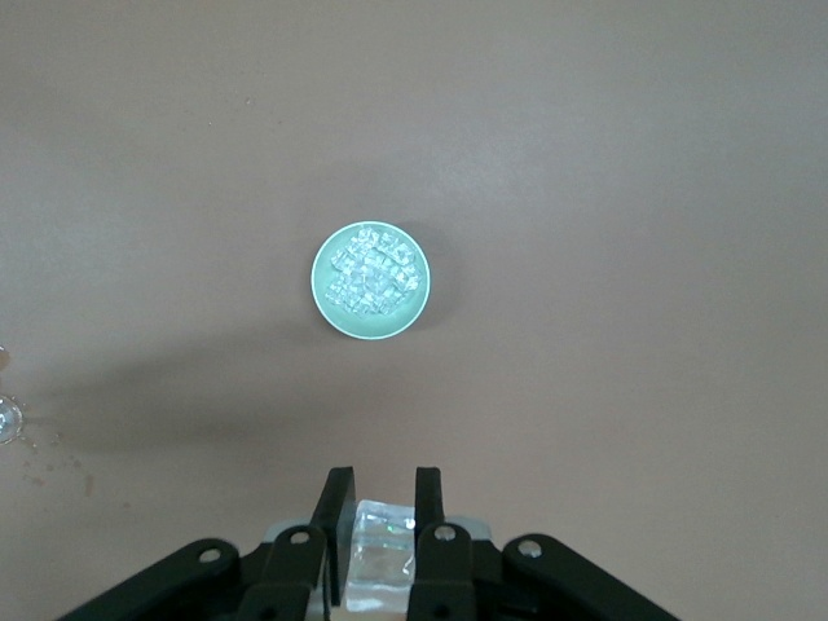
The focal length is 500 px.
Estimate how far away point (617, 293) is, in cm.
62.5
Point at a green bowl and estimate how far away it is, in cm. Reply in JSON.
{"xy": [371, 326], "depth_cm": 59.7}
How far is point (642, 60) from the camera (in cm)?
58.1
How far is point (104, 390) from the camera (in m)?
0.640
